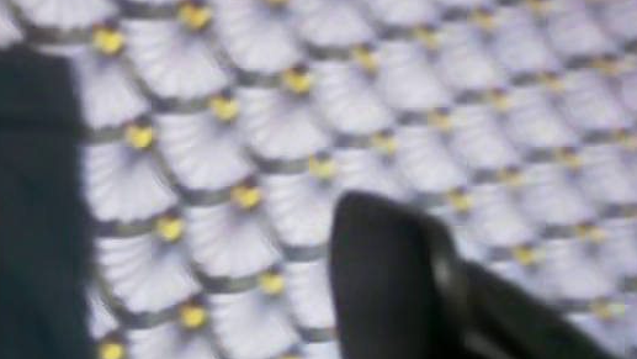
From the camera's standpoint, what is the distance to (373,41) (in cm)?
23.2

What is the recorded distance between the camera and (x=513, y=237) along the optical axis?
0.267 m

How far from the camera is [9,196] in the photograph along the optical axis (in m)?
0.164

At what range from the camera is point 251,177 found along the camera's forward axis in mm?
206

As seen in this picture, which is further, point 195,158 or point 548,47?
point 548,47

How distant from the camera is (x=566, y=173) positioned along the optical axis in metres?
0.282

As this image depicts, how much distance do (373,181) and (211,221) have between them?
0.060m

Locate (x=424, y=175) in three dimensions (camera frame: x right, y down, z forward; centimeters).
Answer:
(3.3, 0.0, 24.4)

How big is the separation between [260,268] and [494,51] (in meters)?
0.116

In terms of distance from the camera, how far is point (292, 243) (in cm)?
21.4

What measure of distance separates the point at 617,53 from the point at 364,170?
123 millimetres

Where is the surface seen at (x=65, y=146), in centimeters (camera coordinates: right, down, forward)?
(-6.7, -1.0, 17.3)

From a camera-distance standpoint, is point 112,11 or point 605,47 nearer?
point 112,11

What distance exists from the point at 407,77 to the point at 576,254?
103 mm

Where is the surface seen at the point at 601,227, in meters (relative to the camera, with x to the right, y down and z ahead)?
(0.105, 0.021, 0.293)

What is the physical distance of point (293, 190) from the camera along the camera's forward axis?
0.214m

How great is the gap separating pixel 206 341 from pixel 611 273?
175 mm

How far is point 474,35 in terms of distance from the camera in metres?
0.256

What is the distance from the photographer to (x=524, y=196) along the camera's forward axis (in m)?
0.270

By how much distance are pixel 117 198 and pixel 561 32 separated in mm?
178
